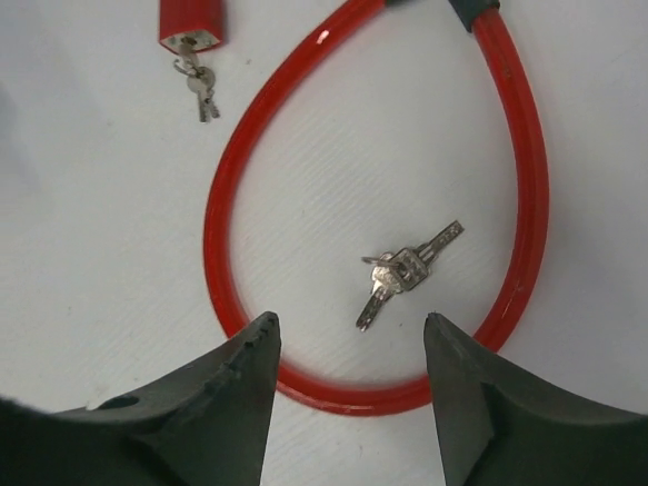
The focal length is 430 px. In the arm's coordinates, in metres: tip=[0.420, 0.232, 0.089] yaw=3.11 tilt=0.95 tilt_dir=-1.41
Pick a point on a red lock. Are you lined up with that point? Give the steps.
Red lock: at (193, 22)
Going straight down, the gripper lands at: (390, 311)
Gap right in the picture: about -0.100 m
Gap up in the picture: about 0.149 m
Picture right, in the arm's axes = (cos(yaw), sin(yaw)) = (cos(3.11), sin(3.11)) = (-1.000, 0.032)
Picture up, in the arm's axes = (-sin(yaw), cos(yaw)) = (-0.032, -1.000)
Move = gap right * picture right + gap up * picture up = -0.100 * (-1.000, 0.032) + 0.149 * (-0.032, -1.000) = (0.095, -0.152) m
New position = tip + move = (0.420, 0.232) + (0.095, -0.152) = (0.515, 0.080) m
Length of the move = sqrt(0.095^2 + (-0.152)^2) = 0.179 m
Lined up (within 0.02 m)? 0.179 >= 0.02, so no
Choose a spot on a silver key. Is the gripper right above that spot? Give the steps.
Silver key: at (401, 271)
Going straight down, the gripper lands at: (390, 311)
Gap right in the picture: about 0.006 m
Gap up in the picture: about 0.018 m
Picture right, in the arm's axes = (cos(yaw), sin(yaw)) = (cos(3.11), sin(3.11)) = (-1.000, 0.032)
Picture up, in the arm's axes = (-sin(yaw), cos(yaw)) = (-0.032, -1.000)
Move = gap right * picture right + gap up * picture up = 0.006 * (-1.000, 0.032) + 0.018 * (-0.032, -1.000) = (-0.007, -0.018) m
New position = tip + move = (0.420, 0.232) + (-0.007, -0.018) = (0.413, 0.214) m
Length of the move = sqrt((-0.007)^2 + (-0.018)^2) = 0.019 m
Lined up (within 0.02 m)? 0.019 < 0.02, so yes
